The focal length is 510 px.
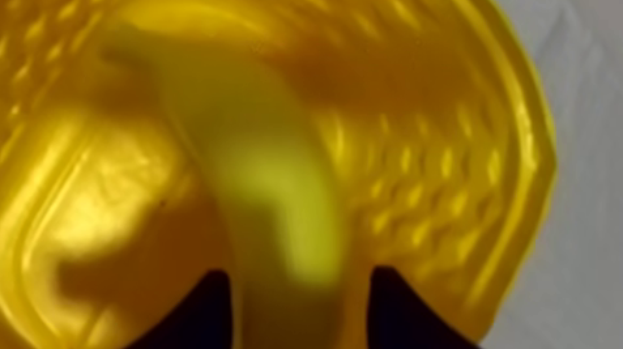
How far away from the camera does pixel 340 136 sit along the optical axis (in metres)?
0.20

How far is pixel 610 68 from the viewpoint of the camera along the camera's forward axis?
284 mm

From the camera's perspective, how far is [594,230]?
0.919ft

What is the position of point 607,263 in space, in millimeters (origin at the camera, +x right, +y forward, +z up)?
(192, 285, -56)

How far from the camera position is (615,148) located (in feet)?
0.94

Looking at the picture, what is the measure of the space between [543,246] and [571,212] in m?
0.03

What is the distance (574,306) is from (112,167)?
0.27 meters

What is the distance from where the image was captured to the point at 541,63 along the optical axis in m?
0.26

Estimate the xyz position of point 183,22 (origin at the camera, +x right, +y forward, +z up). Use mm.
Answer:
(-54, 205, 65)

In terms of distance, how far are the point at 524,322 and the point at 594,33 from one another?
18.4 centimetres

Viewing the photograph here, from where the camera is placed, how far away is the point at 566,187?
0.27m

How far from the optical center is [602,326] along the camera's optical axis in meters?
0.29

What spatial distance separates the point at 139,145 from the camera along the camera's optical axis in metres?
0.20
